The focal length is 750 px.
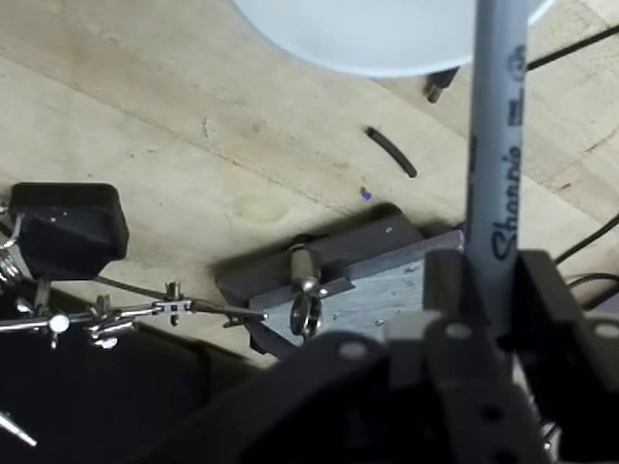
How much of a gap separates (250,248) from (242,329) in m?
0.106

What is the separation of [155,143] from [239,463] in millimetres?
324

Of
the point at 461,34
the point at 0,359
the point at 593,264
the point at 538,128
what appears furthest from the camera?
the point at 593,264

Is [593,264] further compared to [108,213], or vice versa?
[593,264]

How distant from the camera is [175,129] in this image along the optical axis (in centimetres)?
39.5

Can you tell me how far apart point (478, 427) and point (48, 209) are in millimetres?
370

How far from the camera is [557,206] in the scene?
0.465 m

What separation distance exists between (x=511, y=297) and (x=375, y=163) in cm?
26.8

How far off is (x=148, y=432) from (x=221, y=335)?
0.112 m

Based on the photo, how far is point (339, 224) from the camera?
474 millimetres

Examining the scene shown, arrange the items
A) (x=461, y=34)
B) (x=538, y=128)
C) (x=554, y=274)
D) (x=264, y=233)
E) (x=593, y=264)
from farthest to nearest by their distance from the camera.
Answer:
(x=593, y=264) > (x=264, y=233) > (x=538, y=128) > (x=461, y=34) > (x=554, y=274)

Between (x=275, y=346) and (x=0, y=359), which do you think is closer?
(x=0, y=359)

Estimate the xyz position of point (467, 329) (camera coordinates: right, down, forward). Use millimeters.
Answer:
(27, 17, 128)

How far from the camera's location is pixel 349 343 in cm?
12.1

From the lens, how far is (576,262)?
0.526m

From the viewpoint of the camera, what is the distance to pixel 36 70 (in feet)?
1.166

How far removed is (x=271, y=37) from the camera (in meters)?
0.195

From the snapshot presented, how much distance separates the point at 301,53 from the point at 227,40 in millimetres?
152

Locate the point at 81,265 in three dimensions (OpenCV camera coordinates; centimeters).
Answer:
(-13.4, 2.0, 45.5)

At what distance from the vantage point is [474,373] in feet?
0.369

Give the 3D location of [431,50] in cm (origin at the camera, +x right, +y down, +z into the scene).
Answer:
(3.4, -5.0, 20.6)

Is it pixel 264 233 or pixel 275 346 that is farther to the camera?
pixel 275 346

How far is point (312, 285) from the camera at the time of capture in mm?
465
